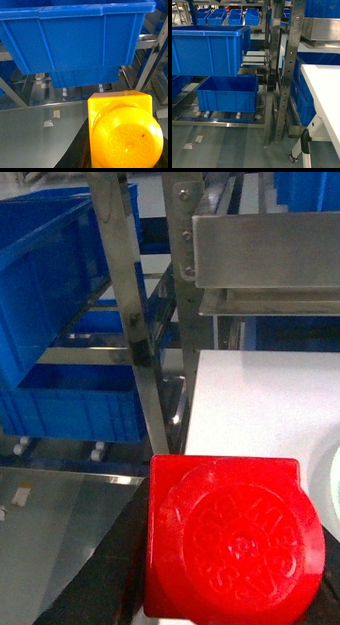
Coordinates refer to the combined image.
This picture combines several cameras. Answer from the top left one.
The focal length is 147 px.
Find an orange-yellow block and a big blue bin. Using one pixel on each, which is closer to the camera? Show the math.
Orange-yellow block: at (124, 134), depth ≈ 6.1 cm
Big blue bin: at (70, 36), depth ≈ 32.7 cm
Depths: 6.1 < 32.7
Answer: orange-yellow block
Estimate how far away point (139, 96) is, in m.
0.072
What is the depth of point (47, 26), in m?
0.303
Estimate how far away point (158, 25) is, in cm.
51.6
